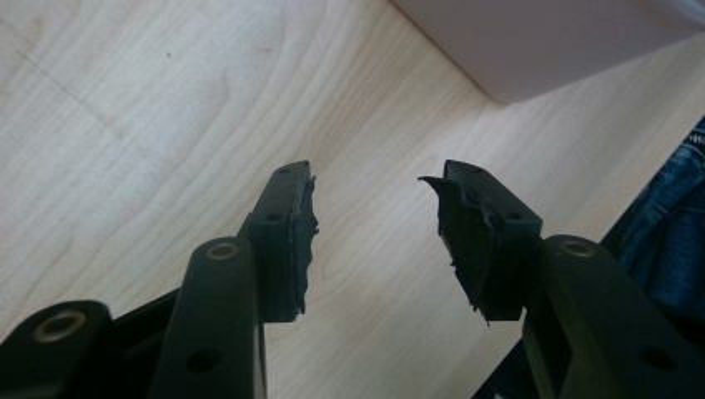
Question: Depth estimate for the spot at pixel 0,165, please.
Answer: It's roughly 206 millimeters from the lens.

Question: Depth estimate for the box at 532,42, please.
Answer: It's roughly 163 millimeters from the lens.

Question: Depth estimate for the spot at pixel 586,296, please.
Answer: It's roughly 60 millimeters from the lens.

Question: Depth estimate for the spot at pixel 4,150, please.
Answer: It's roughly 206 millimeters from the lens.

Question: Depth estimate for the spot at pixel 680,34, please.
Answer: It's roughly 115 millimeters from the lens.

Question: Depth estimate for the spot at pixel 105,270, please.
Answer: It's roughly 214 millimeters from the lens.

